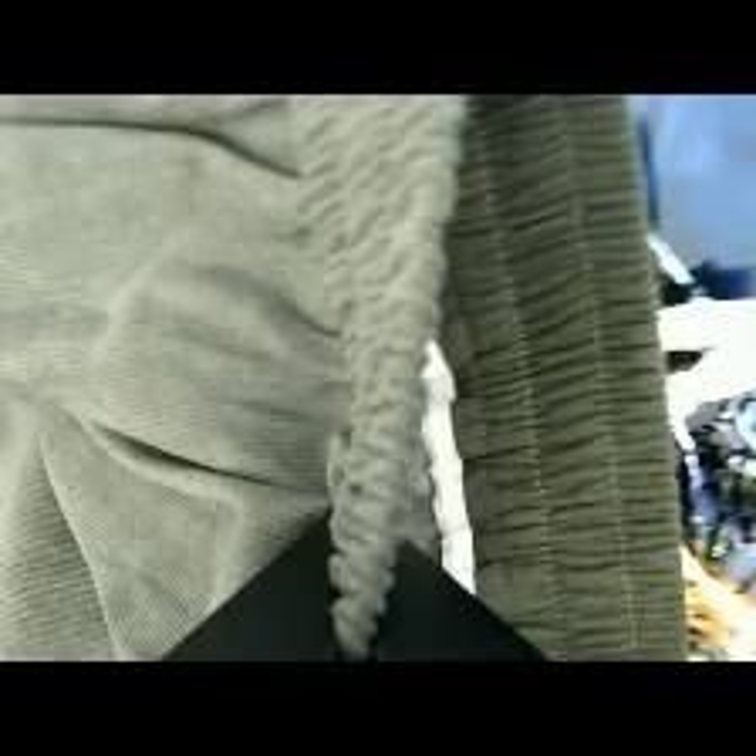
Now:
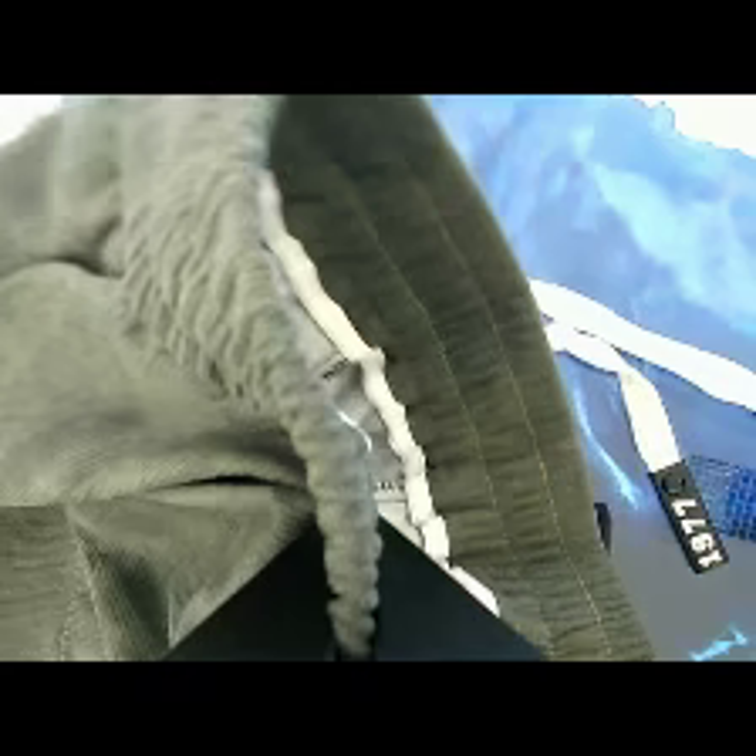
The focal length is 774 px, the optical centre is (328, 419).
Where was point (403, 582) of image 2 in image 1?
on the gripper
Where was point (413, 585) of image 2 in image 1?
on the gripper
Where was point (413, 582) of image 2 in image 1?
on the gripper
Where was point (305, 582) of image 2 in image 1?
on the gripper
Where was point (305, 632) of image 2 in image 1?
on the gripper
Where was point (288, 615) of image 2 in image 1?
on the gripper
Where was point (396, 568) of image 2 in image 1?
on the gripper
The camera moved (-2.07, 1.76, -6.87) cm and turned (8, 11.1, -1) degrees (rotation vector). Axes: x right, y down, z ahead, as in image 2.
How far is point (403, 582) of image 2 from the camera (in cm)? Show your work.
In image 1: it moves with the camera, so can't triangulate
Depth: about 14.8 cm
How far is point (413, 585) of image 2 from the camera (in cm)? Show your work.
In image 1: it moves with the camera, so can't triangulate
Depth: about 14.7 cm
